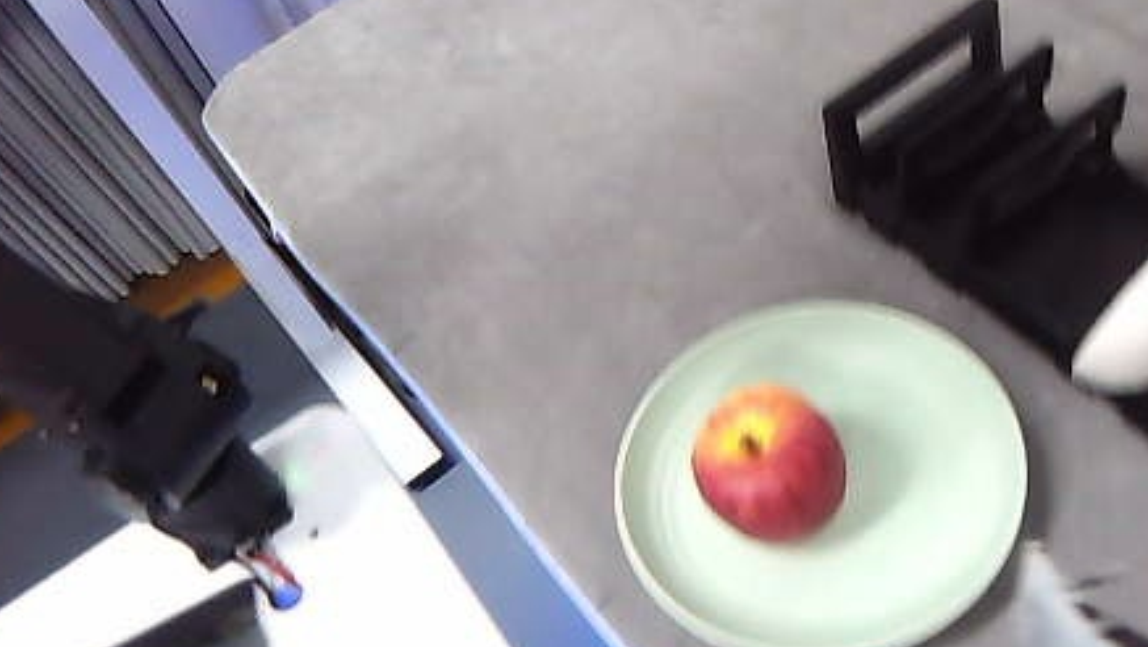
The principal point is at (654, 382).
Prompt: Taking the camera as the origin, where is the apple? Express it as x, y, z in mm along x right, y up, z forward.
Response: (51, -36, 540)

